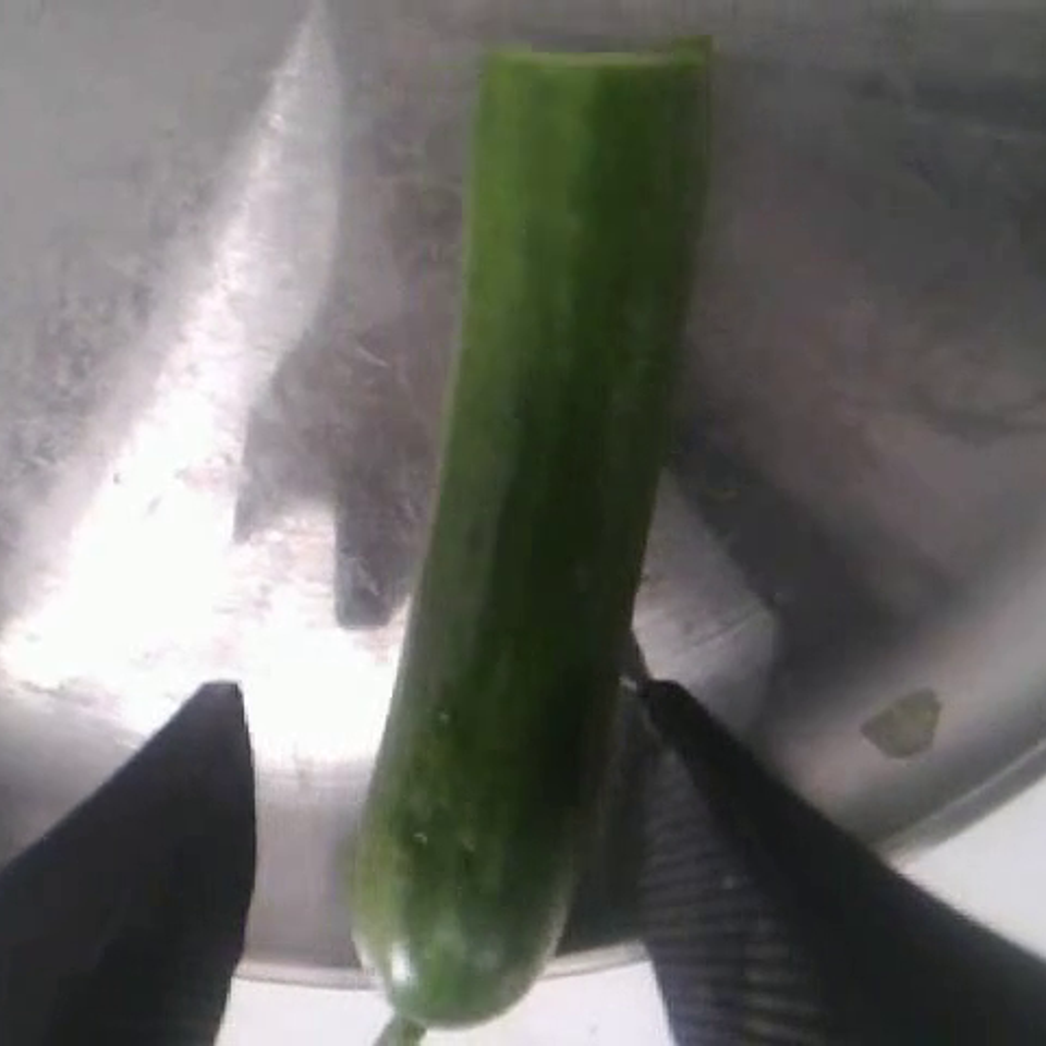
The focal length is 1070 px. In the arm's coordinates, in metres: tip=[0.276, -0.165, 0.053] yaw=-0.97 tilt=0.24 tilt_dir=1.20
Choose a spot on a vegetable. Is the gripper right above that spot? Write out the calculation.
Vegetable: at (548, 502)
Spot straight below the gripper: (439, 760)
Gap right in the image ≈ 0.012 m
Gap up in the image ≈ 0.032 m
Image right, in the arm's axes = (cos(yaw), sin(yaw)) = (cos(-0.97), sin(-0.97)) = (0.565, -0.825)
Image up, in the arm's axes = (-sin(yaw), cos(yaw)) = (0.825, 0.565)
Move = gap right · image right + gap up · image up = 0.012 · (0.565, -0.825) + 0.032 · (0.825, 0.565) = (0.033, 0.008) m
New position = tip + move = (0.276, -0.165) + (0.033, 0.008) = (0.309, -0.157) m
Length of the move = √(0.033² + 0.008²) = 0.034 m
Lined up (within 0.02 m)? 0.034 ≥ 0.02, so no
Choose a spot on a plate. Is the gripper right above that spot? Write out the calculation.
Plate: at (16, 327)
Spot straight below the gripper: (439, 760)
Gap right in the image ≈ -0.065 m
Gap up in the image ≈ 0.047 m
Image right, in the arm's axes = (cos(yaw), sin(yaw)) = (cos(-0.97), sin(-0.97)) = (0.565, -0.825)
Image up, in the arm's axes = (-sin(yaw), cos(yaw)) = (0.825, 0.565)
Move = gap right · image right + gap up · image up = -0.065 · (0.565, -0.825) + 0.047 · (0.825, 0.565) = (0.002, 0.080) m
New position = tip + move = (0.276, -0.165) + (0.002, 0.080) = (0.278, -0.085) m
Length of the move = √(0.002² + 0.080²) = 0.080 m
Lined up (within 0.02 m)? 0.080 ≥ 0.02, so no
